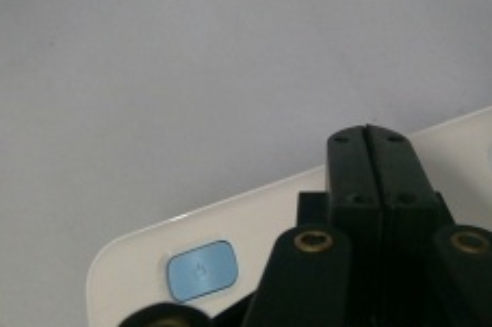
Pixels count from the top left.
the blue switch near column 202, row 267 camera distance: 0.115 m.
